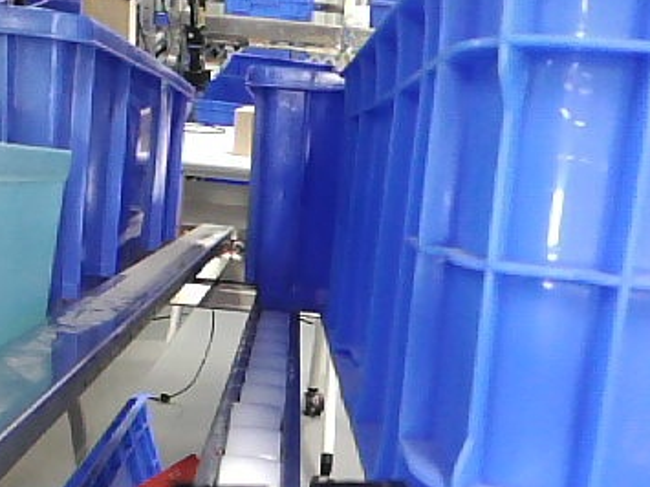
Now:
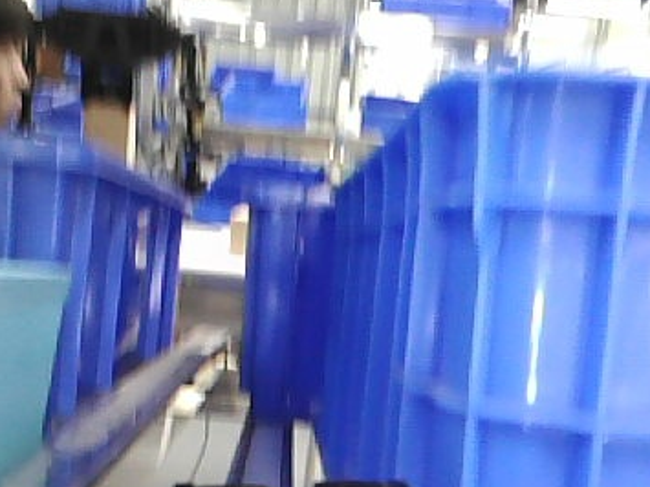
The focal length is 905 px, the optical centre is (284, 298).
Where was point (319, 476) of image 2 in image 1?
[325, 359]
